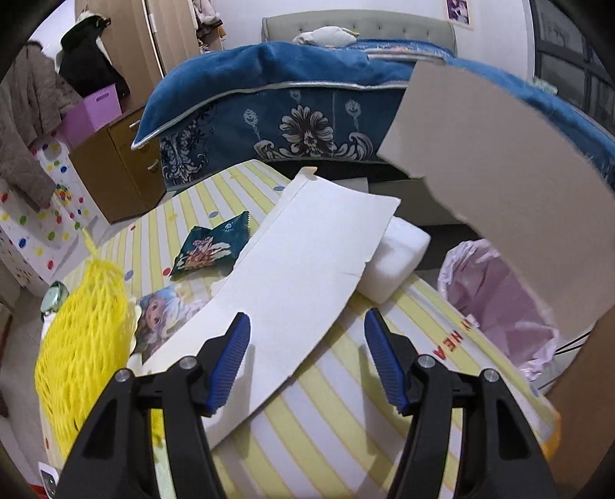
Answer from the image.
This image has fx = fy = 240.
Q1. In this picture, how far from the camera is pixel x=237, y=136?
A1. Around 39.5 cm

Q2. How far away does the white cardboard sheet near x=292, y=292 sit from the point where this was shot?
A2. Around 13.7 cm

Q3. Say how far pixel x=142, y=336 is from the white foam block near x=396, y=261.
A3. Around 19.1 cm

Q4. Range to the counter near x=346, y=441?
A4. Around 9.8 cm

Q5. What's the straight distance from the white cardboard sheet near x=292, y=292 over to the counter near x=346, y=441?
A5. Around 9.2 cm

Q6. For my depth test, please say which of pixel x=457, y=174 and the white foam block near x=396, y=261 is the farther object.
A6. The white foam block near x=396, y=261

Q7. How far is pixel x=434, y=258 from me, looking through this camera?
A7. Around 67.1 cm

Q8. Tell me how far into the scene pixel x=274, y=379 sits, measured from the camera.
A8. Around 12.0 cm

